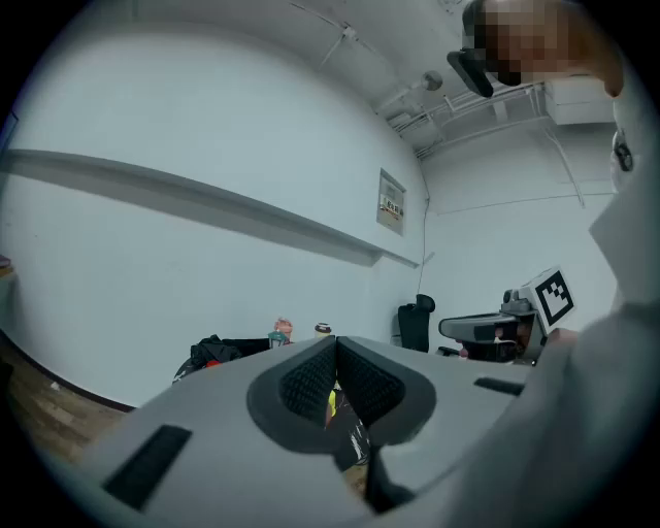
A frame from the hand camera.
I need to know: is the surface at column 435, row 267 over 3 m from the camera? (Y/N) N.
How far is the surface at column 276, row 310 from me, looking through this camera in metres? 0.91
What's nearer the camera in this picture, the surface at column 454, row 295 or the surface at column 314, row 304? surface at column 314, row 304
